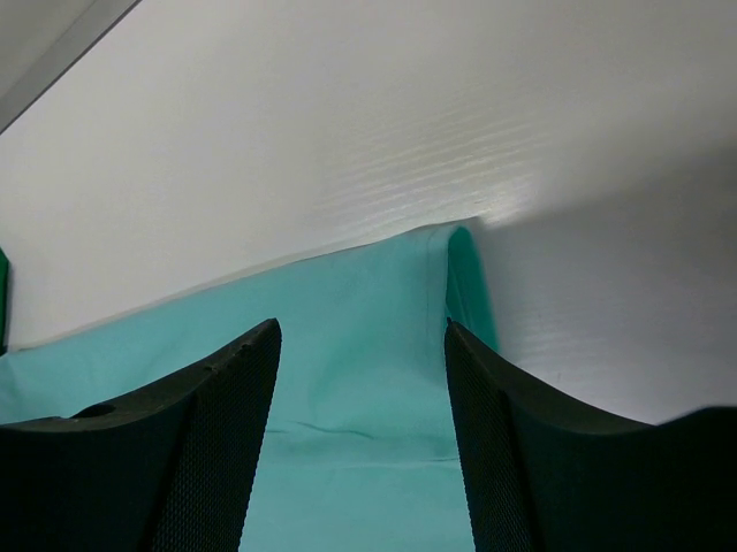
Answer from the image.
camera to the spot at pixel column 713, row 306 distance pls
Give it in centimeters. Format: JSON
=> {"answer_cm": 15.4}
Pick the nearer of the spot at pixel column 187, row 186 and the spot at pixel column 112, row 370. Format: JSON
=> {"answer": "spot at pixel column 187, row 186"}
The spot at pixel column 115, row 211 — depth? Give it in centimeters. Format: JSON
=> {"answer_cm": 32.9}
I want to know how far the spot at pixel column 257, row 132 is from the camera. Give it in centimeters. Format: JSON
=> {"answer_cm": 24.6}
Measure the spot at pixel column 713, row 306 to the spot at pixel column 187, row 186, straight line. Give it in centimeters. Format: JSON
=> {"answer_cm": 27.7}
How far is the spot at pixel column 612, row 326 from me, looking through this camera? Give it in centimeters. Format: JSON
=> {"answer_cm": 17.2}
